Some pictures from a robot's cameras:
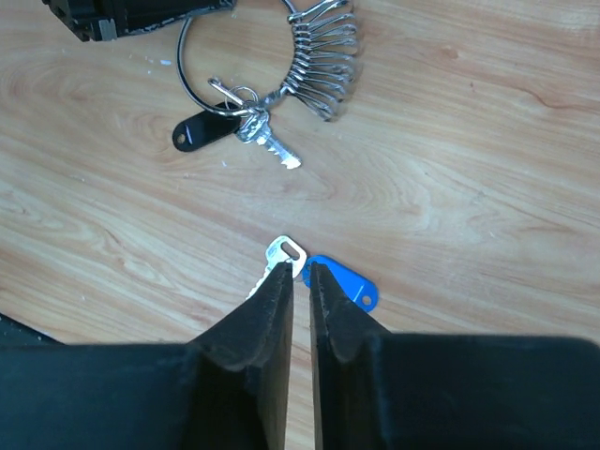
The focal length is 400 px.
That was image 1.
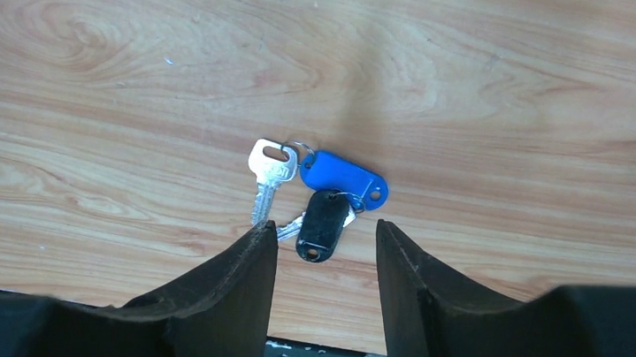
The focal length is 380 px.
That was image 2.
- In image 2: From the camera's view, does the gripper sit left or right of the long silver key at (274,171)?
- right
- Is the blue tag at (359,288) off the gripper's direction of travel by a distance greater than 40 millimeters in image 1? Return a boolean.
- true
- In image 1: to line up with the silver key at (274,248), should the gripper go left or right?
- left
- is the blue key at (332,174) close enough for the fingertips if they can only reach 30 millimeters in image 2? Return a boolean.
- false
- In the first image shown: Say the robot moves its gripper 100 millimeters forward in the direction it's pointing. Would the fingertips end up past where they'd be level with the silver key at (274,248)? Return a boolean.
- true
